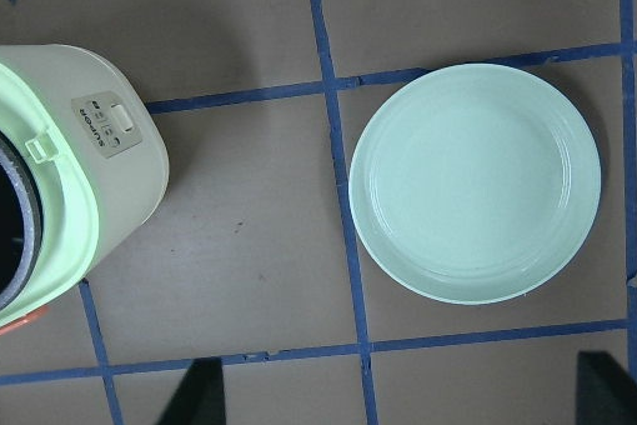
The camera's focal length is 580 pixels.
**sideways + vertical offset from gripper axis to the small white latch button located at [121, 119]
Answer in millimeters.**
179 mm to the left, 62 mm up

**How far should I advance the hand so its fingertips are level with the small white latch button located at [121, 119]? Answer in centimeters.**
26.1 cm

